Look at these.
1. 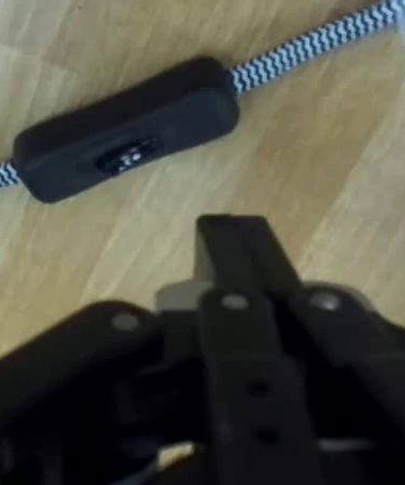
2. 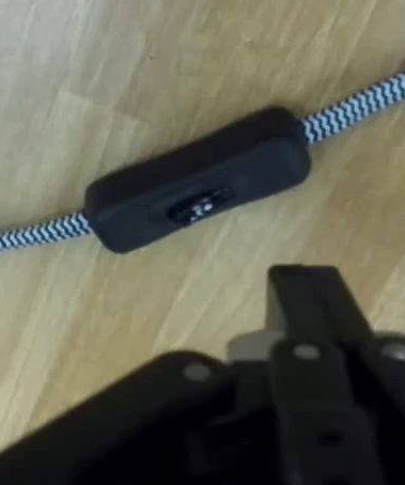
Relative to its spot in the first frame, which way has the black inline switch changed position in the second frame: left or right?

right

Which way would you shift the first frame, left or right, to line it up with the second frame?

right

